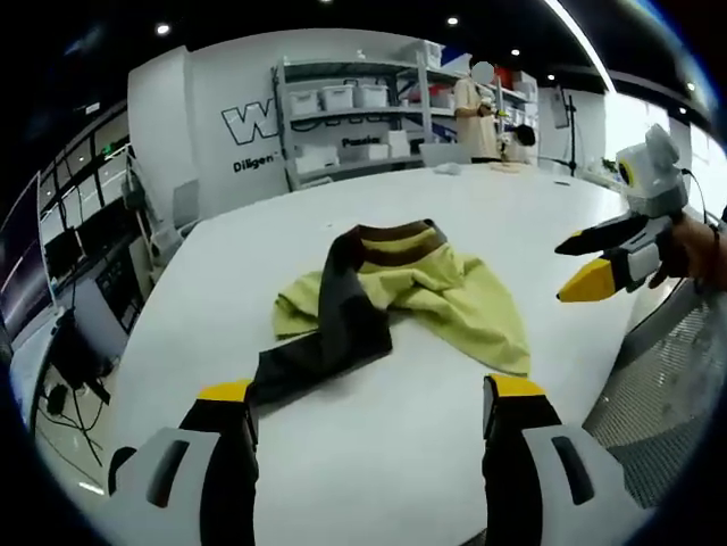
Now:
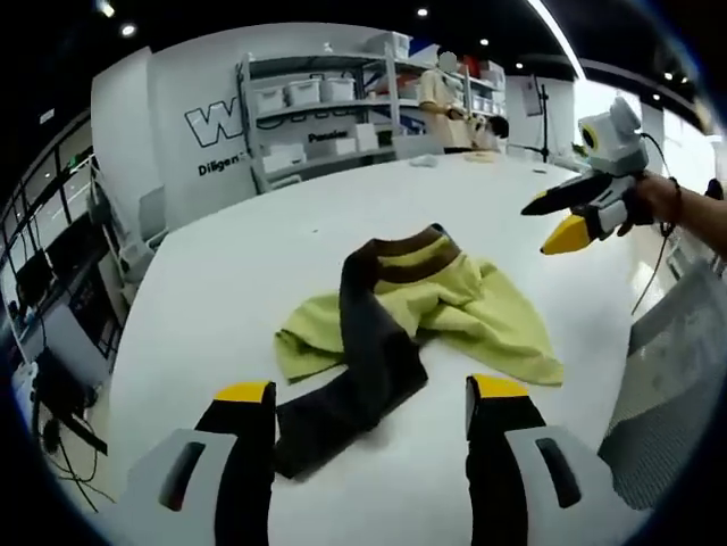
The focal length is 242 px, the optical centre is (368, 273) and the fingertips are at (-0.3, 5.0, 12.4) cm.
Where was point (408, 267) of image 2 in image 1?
[391, 253]
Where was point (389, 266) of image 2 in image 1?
[372, 250]
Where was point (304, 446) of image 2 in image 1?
[274, 386]
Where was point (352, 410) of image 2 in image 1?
[316, 359]
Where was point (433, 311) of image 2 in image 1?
[407, 291]
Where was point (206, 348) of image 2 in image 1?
[217, 313]
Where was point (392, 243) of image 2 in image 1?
[376, 230]
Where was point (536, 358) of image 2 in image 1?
[501, 345]
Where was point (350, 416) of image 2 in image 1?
[315, 367]
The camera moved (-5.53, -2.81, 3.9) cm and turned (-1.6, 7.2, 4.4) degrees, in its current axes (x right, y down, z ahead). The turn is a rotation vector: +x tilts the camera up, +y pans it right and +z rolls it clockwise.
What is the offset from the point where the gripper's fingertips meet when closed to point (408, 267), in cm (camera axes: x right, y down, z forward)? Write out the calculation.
In image 1: (391, 253)
Lens distortion: small
Without the rotation = (391, 253) rotated by (1.6, -7.2, -4.4) degrees = (359, 246)
Disparity in x = 359 − 408 = -49 px
Pixels from centre = 359 − 368 = -9 px
Depth = (focal length × move right − pixels from centre × move ahead) ÷ disparity = (242 × (-5.53) − (-9) × 3.9) ÷ (-49) = (-1338.26 − (-35.1)) ÷ (-49) = -1303.16 ÷ (-49) = 26.6 cm
Right of the camera = (x − centre x) × depth ÷ focal length = (408 − 368) × 26.6 ÷ 242 = 4.4 cm
Down from the camera = (y − centre y) × depth ÷ focal length = (267 − 273) × 26.6 ÷ 242 = -0.7 cm
From the fingertips = (right, down, depth) − fingertips = (4.4, -0.7, 26.6) − (-0.3, 5.0, 12.4) = (4.7, -5.7, 14.2) cm
If I closed now, would that point be between the fingertips? no
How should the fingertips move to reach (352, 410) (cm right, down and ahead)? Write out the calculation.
In image 1: (316, 359)
Lens distortion: noticeable, but triangulation still works here
Without the rotation = (316, 359) rotated by (1.6, -7.2, -4.4) degrees = (291, 359)
Disparity in x = 291 − 352 = -61 px
Pixels from centre = 291 − 368 = -77 px
Depth = (focal length × move right − pixels from centre × move ahead) ÷ disparity = (242 × (-5.53) − (-77) × 3.9) ÷ (-61) = (-1338.26 − (-300.3)) ÷ (-61) = -1037.96 ÷ (-61) = 17.0 cm
Right of the camera ≈ -1.3 cm
Down from the camera ≈ 10.9 cm
From the fingertips = (right, down, depth) − fingertips = (-1.3, 10.9, 17.0) − (-0.3, 5.0, 12.4) = (-1.0, 5.9, 4.6) cm
If I closed now, would that point be between the fingertips? no
